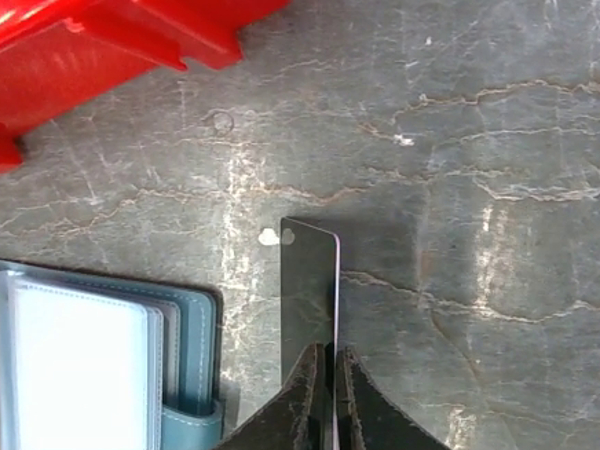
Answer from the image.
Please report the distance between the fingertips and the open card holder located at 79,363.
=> Approx. 9.9cm
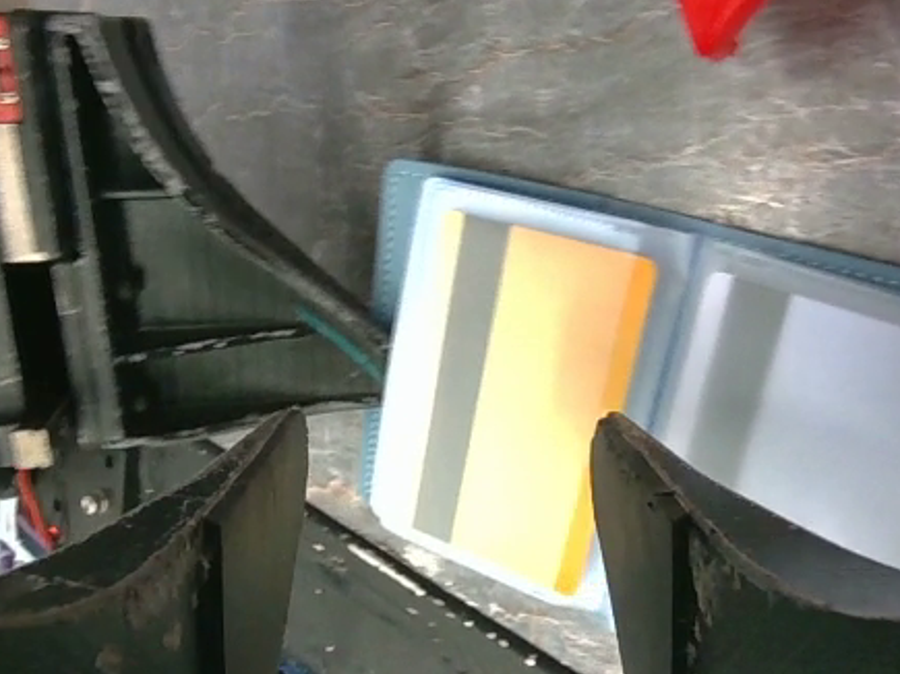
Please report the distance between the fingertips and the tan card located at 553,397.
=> Approx. 4.9cm
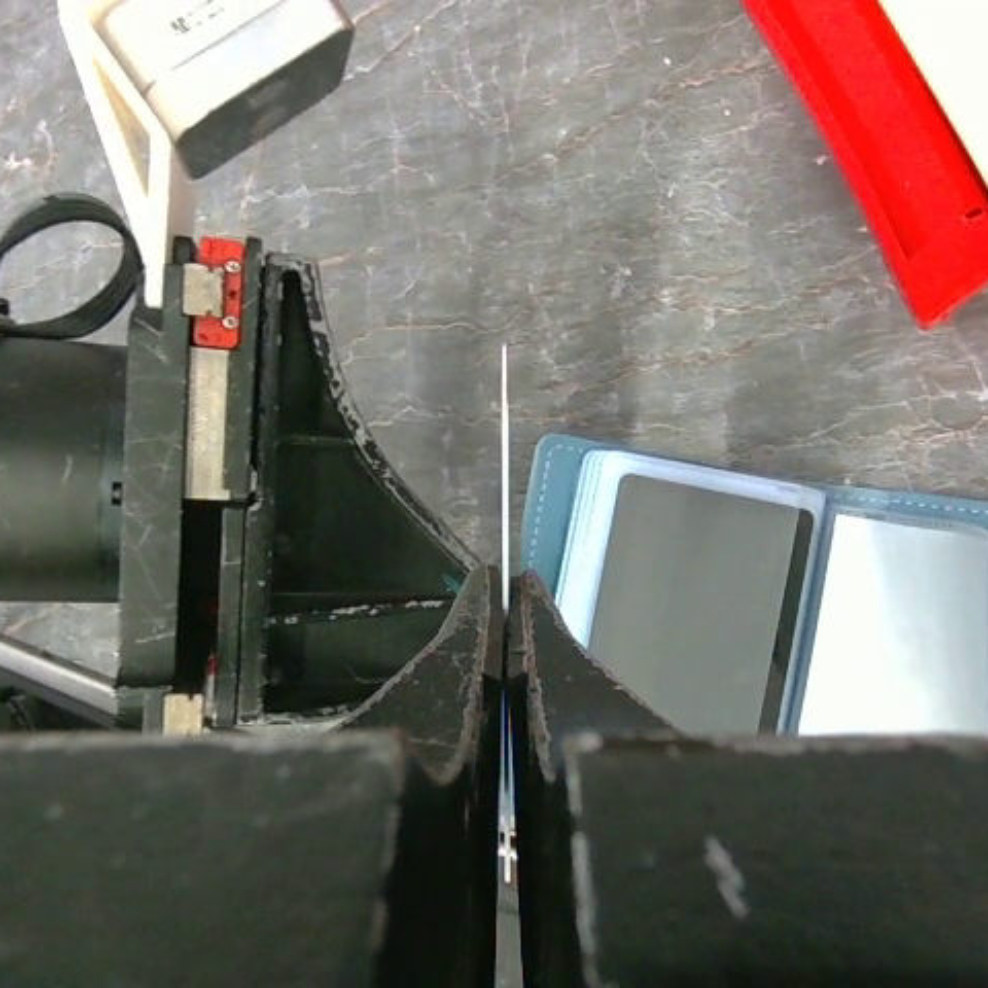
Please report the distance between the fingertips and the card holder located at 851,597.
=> Approx. 10.8cm
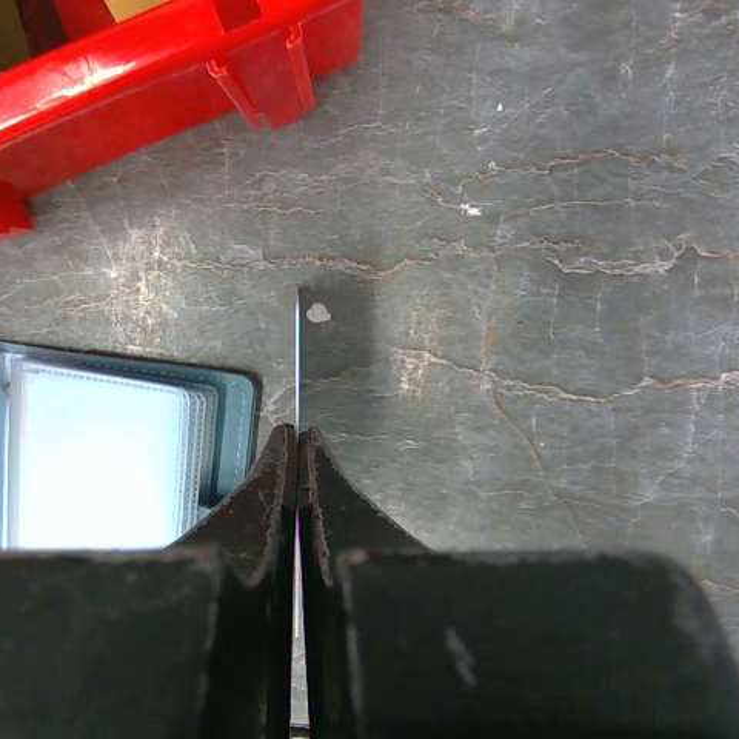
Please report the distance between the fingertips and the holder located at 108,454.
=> Approx. 6.9cm
